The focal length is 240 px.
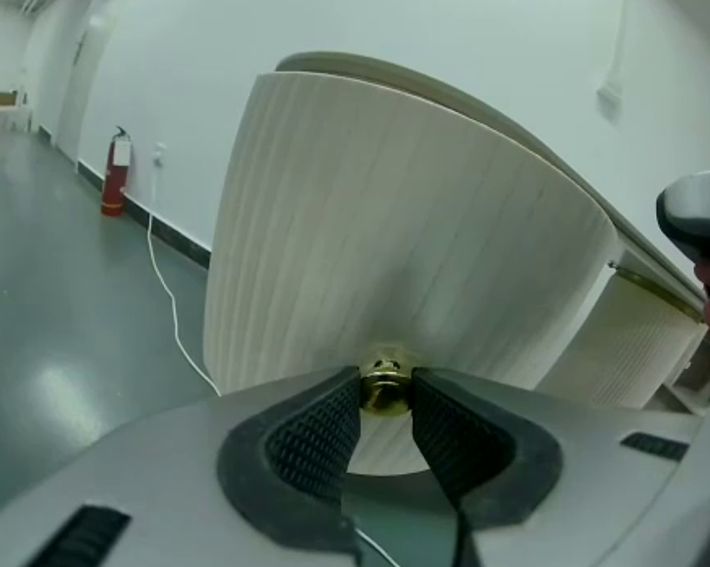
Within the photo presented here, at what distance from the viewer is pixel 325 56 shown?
0.565 feet

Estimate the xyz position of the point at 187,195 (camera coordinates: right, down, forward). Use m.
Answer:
(-0.788, -0.382, 0.997)

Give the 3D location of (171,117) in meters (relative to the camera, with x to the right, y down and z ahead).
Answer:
(-0.909, -0.751, 0.884)

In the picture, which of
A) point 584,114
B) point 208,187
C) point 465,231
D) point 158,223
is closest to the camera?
point 465,231

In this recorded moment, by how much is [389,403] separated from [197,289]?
43.60 inches

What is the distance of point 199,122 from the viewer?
0.859 m

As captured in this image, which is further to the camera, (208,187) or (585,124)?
(208,187)

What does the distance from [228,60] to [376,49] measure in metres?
0.639

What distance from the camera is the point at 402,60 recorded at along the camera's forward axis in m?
0.604

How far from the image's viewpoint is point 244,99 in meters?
0.778

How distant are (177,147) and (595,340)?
70.16 inches

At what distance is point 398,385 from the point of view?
0.098 m

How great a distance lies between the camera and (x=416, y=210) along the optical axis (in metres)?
0.090

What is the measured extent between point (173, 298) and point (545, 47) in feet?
5.423

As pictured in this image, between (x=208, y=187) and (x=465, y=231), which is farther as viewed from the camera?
(x=208, y=187)

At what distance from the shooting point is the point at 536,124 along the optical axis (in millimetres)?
569

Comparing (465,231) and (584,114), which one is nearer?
(465,231)

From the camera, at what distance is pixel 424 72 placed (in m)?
0.602

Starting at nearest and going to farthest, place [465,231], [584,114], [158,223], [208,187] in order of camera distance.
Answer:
[465,231], [584,114], [208,187], [158,223]

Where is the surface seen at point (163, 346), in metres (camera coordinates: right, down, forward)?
(-0.613, 0.216, 0.696)

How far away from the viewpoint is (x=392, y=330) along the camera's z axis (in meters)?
0.106

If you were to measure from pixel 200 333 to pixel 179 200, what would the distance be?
673 mm

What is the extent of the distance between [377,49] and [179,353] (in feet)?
3.905
